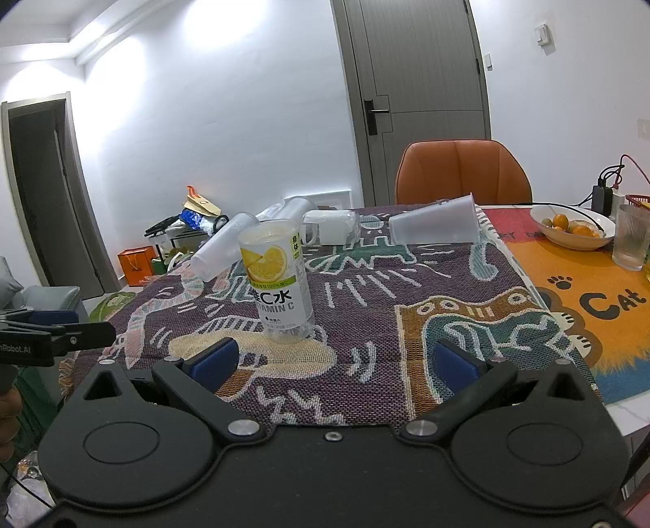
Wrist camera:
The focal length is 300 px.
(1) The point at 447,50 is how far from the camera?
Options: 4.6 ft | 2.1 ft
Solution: 4.6 ft
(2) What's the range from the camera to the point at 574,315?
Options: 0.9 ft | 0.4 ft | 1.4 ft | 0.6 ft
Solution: 0.9 ft
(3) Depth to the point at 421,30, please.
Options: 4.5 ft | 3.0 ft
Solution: 4.5 ft
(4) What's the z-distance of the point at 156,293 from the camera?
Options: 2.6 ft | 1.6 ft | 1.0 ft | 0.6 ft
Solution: 1.6 ft
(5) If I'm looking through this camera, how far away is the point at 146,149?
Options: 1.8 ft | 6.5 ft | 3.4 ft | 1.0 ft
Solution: 6.5 ft
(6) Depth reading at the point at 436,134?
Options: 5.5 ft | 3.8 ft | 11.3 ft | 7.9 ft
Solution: 5.5 ft
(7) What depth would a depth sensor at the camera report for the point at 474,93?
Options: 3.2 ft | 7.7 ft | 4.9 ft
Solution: 4.9 ft
